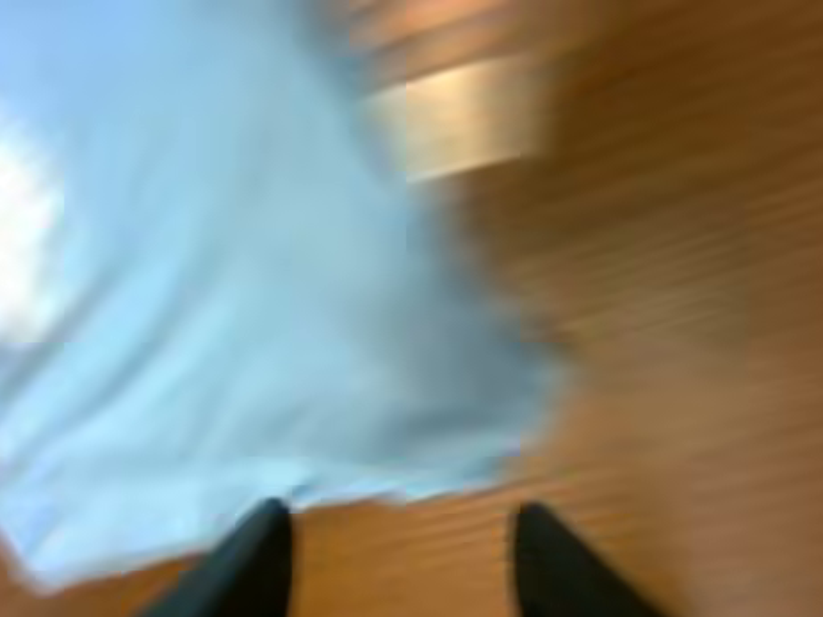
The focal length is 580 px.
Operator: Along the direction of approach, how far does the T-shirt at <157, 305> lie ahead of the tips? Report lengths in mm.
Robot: 123 millimetres
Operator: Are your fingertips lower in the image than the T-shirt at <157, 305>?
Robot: yes
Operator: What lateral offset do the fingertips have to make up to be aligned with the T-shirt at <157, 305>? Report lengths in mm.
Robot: left 90 millimetres
